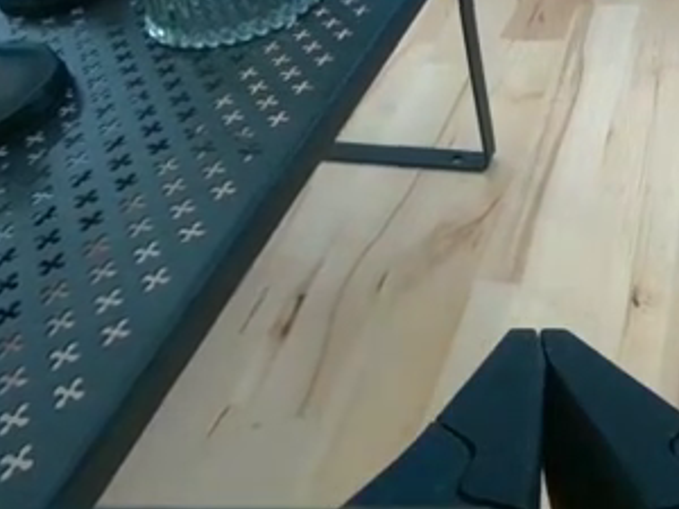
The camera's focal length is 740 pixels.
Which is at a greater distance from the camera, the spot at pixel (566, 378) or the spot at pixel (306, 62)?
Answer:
spot at pixel (306, 62)
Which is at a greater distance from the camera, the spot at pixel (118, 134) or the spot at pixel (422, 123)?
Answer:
spot at pixel (422, 123)
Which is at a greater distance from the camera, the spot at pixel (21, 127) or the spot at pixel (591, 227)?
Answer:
spot at pixel (591, 227)
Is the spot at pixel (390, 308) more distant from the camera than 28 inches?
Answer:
No.
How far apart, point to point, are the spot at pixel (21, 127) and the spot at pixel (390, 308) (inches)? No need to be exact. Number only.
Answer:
7
